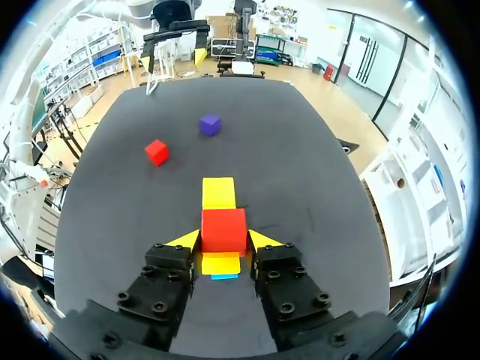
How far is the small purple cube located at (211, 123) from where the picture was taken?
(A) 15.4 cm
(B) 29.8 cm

(B) 29.8 cm

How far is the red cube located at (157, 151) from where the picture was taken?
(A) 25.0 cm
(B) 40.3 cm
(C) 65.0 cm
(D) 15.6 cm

(A) 25.0 cm

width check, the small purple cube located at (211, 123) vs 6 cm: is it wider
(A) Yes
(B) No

(B) No

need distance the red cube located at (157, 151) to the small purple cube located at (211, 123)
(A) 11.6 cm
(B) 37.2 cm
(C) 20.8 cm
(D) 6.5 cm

(A) 11.6 cm

